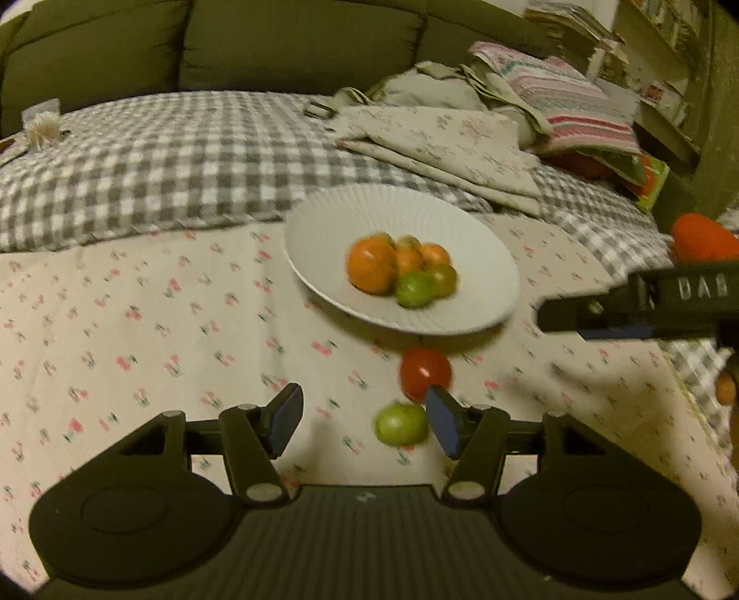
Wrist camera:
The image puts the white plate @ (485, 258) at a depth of 31.9 centimeters.
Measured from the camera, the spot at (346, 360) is 24.2 centimeters away.
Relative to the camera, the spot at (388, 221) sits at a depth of 35.0 centimeters.
